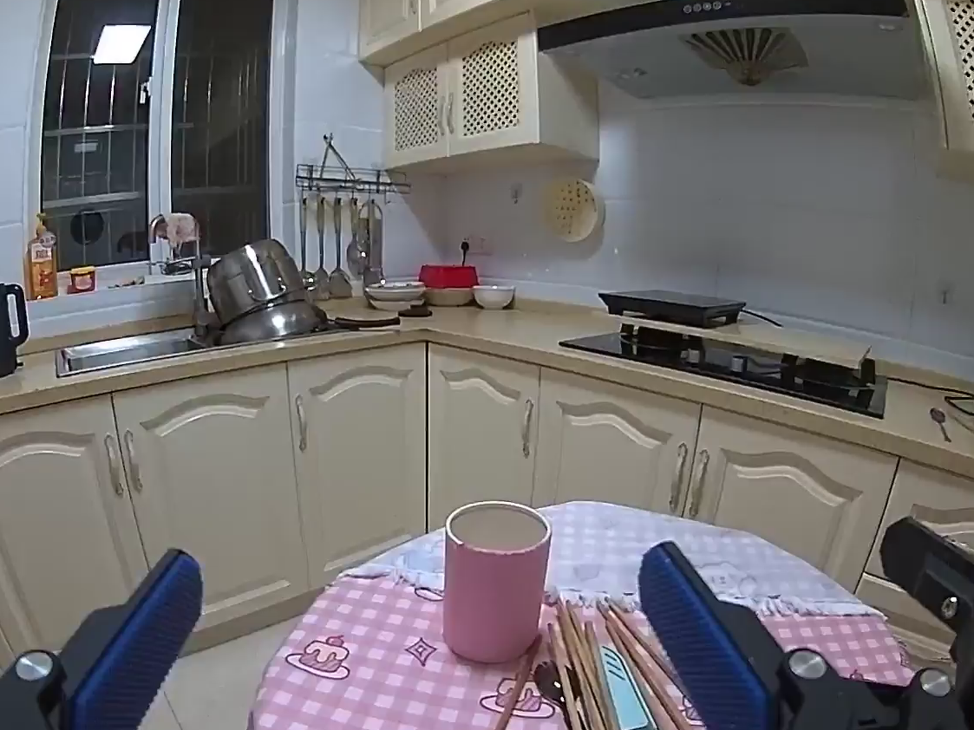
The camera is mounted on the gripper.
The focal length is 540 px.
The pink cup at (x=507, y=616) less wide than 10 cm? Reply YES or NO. YES
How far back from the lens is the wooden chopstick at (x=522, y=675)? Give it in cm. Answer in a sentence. The range from the camera to the wooden chopstick at (x=522, y=675) is 37.0 cm.
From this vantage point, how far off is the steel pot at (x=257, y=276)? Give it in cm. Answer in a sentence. The steel pot at (x=257, y=276) sits 143.7 cm from the camera.
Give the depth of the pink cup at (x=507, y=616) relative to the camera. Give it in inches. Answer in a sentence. The pink cup at (x=507, y=616) sits 14.9 in from the camera.
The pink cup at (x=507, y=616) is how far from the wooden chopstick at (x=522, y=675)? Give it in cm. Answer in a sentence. distance from the wooden chopstick at (x=522, y=675) to the pink cup at (x=507, y=616) is roughly 5.1 cm
